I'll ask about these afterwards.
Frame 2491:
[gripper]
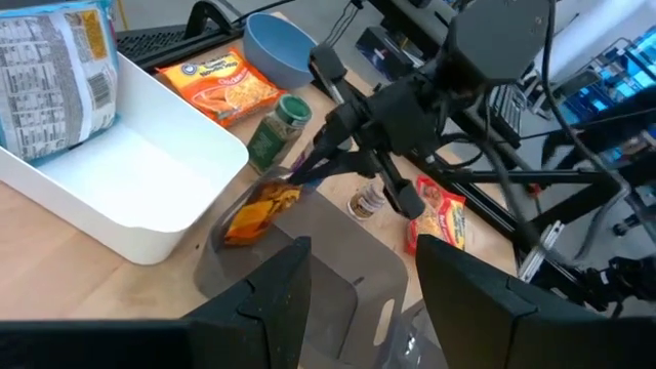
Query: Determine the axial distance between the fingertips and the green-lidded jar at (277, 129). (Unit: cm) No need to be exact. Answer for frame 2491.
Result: 30 centimeters more.
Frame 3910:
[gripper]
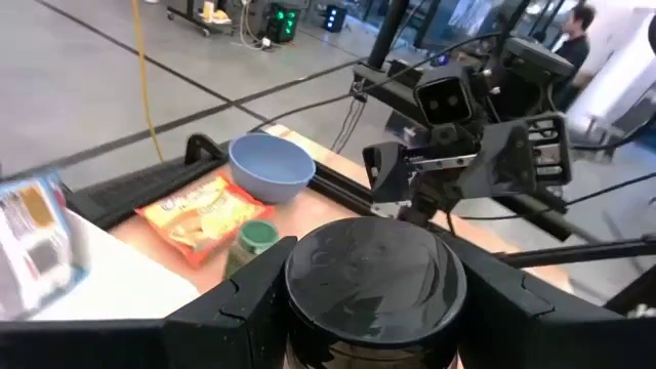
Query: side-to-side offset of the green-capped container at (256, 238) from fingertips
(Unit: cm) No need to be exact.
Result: Best guess: 9 centimeters to the left.
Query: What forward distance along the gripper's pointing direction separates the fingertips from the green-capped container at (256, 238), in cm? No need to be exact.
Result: Roughly 22 centimeters ahead of the tips.
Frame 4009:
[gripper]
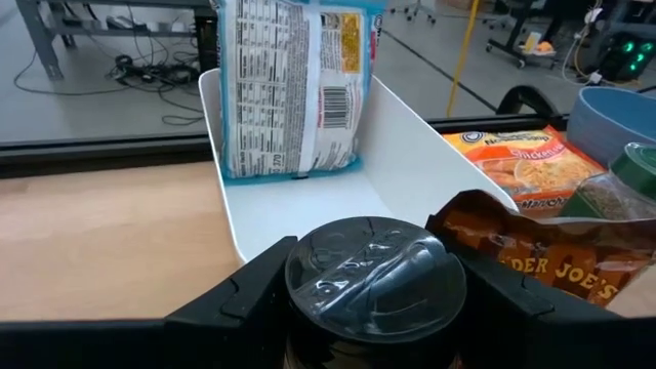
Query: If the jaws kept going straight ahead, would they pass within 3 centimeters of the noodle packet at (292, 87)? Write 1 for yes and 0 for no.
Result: 0
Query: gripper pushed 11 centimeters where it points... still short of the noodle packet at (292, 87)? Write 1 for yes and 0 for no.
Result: 1
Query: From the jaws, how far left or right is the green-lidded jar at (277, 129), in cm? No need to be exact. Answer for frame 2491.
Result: I'd say 7 centimeters to the left.
